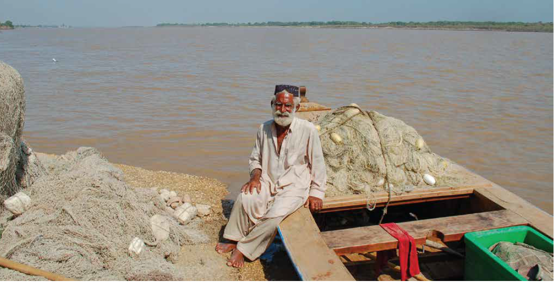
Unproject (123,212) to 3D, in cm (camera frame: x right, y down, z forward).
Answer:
(-135, 63, 364)

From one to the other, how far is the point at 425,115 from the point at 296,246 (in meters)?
8.29

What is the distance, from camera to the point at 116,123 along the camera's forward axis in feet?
31.2

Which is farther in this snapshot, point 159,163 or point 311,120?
point 159,163

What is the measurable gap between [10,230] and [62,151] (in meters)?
4.90

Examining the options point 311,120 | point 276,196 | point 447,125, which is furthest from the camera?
point 447,125

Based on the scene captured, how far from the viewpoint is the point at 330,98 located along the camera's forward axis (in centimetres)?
1242

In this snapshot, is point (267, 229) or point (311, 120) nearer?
point (267, 229)

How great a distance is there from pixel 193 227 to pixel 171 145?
3975 mm

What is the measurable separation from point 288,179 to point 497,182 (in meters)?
4.66

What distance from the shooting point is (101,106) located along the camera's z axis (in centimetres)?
1108

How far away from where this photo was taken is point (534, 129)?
932 cm

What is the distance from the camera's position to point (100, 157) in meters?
5.56

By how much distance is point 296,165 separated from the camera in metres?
3.74

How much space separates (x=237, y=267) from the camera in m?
3.58

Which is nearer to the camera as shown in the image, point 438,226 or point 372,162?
point 438,226

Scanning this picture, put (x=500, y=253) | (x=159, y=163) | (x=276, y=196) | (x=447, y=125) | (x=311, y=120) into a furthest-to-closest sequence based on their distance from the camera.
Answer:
(x=447, y=125) > (x=159, y=163) > (x=311, y=120) > (x=276, y=196) > (x=500, y=253)

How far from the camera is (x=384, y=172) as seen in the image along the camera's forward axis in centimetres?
400

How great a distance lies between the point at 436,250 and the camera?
4016mm

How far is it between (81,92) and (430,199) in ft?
38.2

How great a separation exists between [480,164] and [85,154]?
252 inches

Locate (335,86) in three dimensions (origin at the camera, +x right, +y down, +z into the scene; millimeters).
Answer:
(1989, -1853, 14219)

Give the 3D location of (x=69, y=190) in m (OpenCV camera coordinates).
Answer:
(-1.82, 0.44, 3.65)
